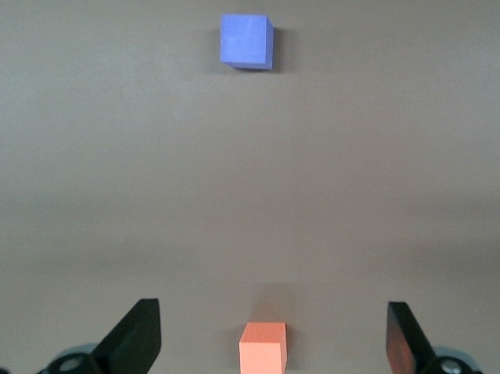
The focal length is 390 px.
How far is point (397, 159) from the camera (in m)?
0.558
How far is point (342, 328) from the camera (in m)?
0.598
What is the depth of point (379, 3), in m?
0.532
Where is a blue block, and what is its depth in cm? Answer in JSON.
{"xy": [245, 33], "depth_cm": 49.1}
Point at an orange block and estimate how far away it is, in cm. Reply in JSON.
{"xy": [263, 341], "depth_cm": 55.4}
